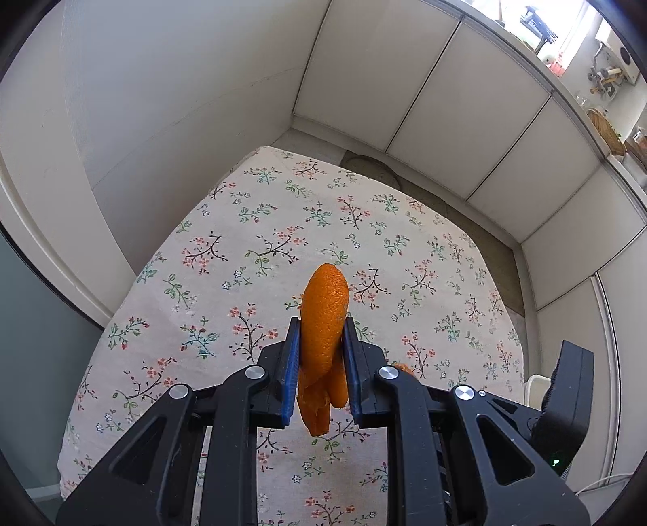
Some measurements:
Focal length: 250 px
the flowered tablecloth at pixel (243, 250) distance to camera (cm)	28.0
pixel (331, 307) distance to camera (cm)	10.9
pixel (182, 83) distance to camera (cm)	27.2
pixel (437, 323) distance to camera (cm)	31.3
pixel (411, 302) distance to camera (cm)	31.3
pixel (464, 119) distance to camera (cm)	65.8
